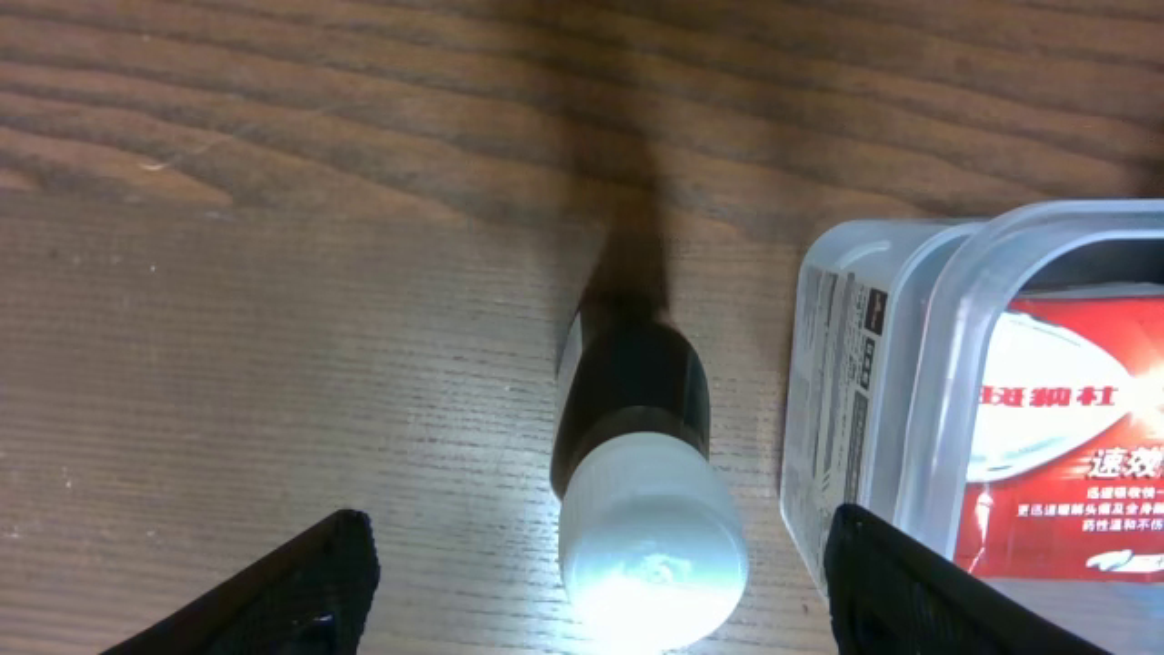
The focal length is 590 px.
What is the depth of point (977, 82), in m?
0.179
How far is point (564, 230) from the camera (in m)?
0.188
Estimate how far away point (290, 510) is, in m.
0.209
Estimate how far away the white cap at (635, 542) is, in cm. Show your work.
Actual size ≈ 2.8 cm
Edge pixels: (559, 542), (744, 542)
Apparent size = 744 - 559 = 185 px
Depth = focal length × actual size / apparent size = 590 × 2.8 / 185 = 8.9 cm
